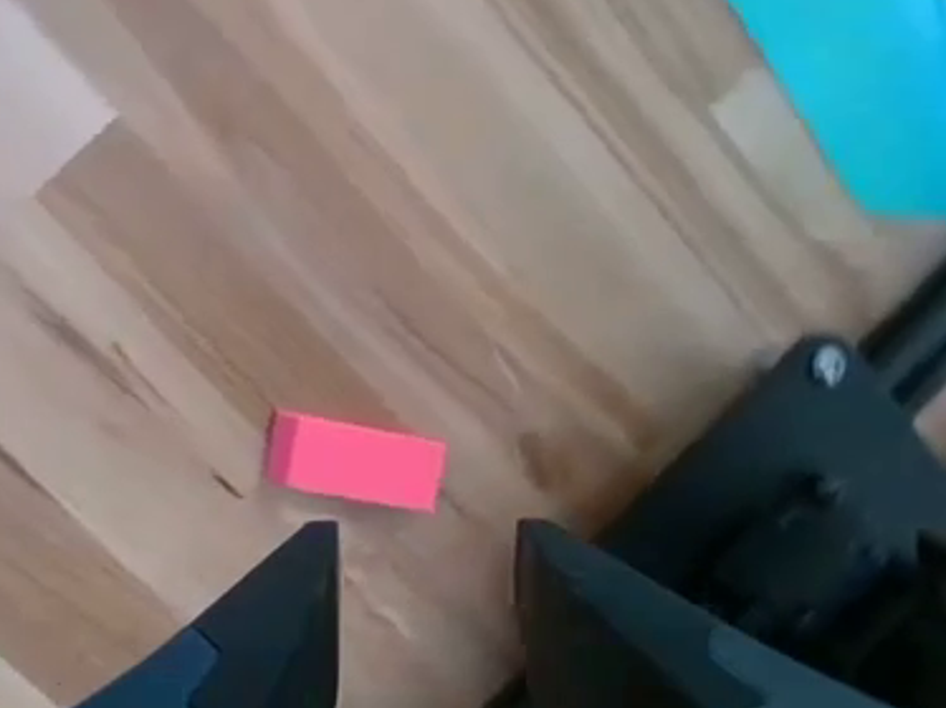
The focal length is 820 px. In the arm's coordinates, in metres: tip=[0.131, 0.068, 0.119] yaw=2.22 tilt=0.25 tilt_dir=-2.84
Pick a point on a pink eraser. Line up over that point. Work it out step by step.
Pink eraser: at (335, 458)
Where the gripper would land: (356, 424)
Error right in the image ≈ -0.006 m
Error up in the image ≈ -0.010 m
Image right, in the arm's axes = (cos(yaw), sin(yaw)) = (cos(2.22), sin(2.22)) = (-0.605, 0.797)
Image up, in the arm's axes = (-sin(yaw), cos(yaw)) = (-0.797, -0.605)
Move = error right × image right + error up × image up = -0.006 × (-0.605, 0.797) + (-0.010) × (-0.797, -0.605) = (0.012, 0.001) m
Goal = tip + move = (0.131, 0.068) + (0.012, 0.001) = (0.143, 0.069) m
Length of the move = √(0.012² + 0.001²) = 0.012 m
Lined up before the move (within 0.02 m)? 0.012 < 0.02, so yes
